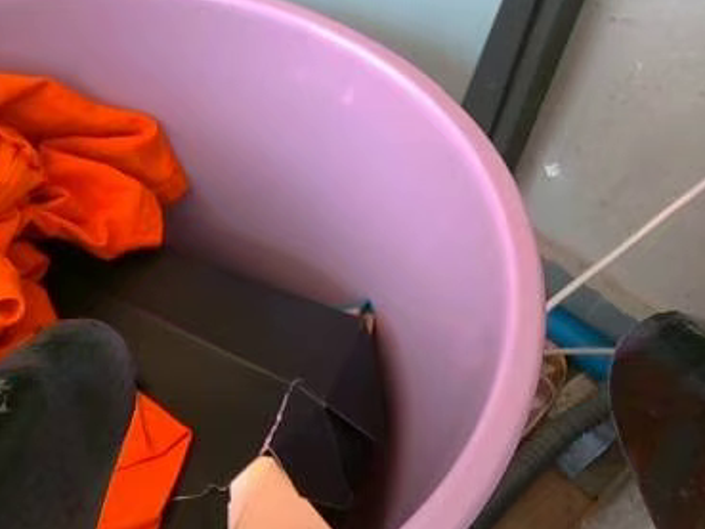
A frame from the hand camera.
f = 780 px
Input: dist pixel x=251, y=117 to pixel x=423, y=272 (inches)?
Output: 4.8
Input: distance camera pixel x=107, y=298
In inches, please.
Output: 14.9
Input: Estimate depth: pixel x=264, y=209. In inches, please.
Output: 17.0
Input: Checking: how far is pixel x=423, y=272 from my camera right now (inches)?
Output: 14.4
Input: Roughly how far is pixel x=283, y=510 from pixel x=264, y=424 in the actual scene (inches)?
Output: 1.6
Input: Is pixel x=662, y=46 in front of pixel x=283, y=510, as seen from the camera? Return a boolean.
Output: False
